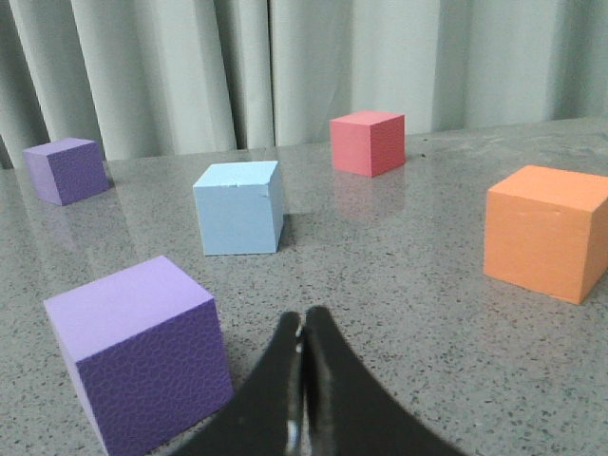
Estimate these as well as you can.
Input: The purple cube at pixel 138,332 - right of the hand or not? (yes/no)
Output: no
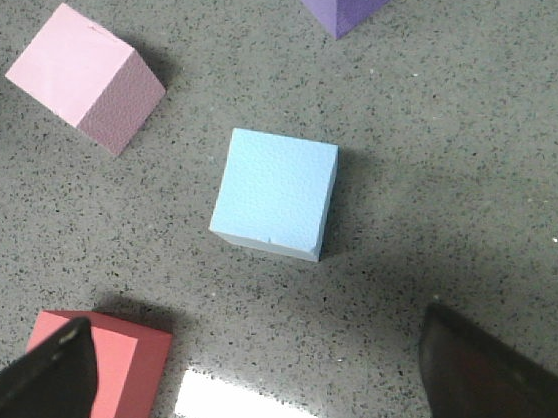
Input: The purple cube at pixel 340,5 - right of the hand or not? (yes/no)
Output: yes
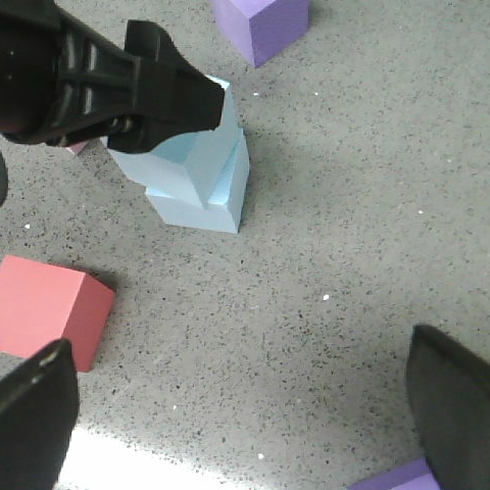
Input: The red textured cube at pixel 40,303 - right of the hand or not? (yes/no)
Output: no
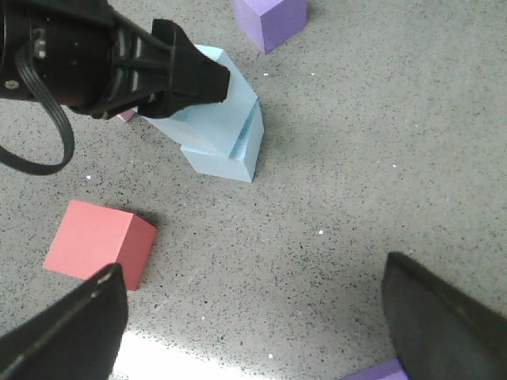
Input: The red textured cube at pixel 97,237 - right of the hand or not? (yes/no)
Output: no
